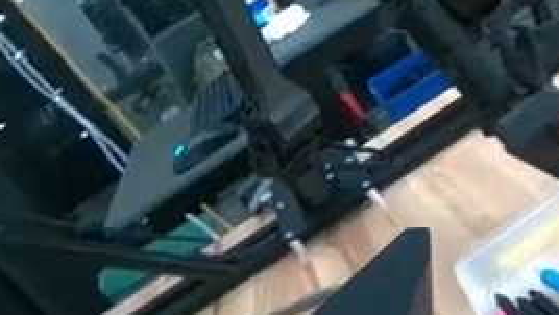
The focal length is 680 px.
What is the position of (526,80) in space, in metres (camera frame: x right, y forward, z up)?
(0.187, 0.486, 0.059)

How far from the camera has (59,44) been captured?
3605 mm

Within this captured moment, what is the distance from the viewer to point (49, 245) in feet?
2.583

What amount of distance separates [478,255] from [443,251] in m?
0.100

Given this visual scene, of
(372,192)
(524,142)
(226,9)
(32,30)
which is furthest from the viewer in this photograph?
(32,30)

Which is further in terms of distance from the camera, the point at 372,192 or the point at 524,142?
the point at 372,192

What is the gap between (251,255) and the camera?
823mm

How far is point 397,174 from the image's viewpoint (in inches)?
31.67

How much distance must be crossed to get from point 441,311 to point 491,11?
0.799 ft

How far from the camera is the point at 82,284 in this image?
312.1 centimetres

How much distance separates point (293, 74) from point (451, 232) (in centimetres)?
53.3

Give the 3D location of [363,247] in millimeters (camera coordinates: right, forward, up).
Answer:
(91, 711, -94)

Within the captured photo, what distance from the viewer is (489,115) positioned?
508 mm

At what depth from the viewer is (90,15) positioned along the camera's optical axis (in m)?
3.611

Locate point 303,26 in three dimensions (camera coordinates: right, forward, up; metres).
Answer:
(0.049, 1.259, 0.242)

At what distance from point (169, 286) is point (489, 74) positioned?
1.784ft

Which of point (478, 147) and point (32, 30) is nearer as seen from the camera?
point (478, 147)

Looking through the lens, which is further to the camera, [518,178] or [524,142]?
[518,178]

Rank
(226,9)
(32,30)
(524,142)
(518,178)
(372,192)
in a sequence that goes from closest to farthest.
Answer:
(524,142)
(518,178)
(226,9)
(372,192)
(32,30)

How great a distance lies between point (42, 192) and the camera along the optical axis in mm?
3696

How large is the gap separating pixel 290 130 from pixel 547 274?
36.6 cm

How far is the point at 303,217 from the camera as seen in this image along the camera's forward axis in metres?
0.814

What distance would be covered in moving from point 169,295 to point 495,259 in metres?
0.472
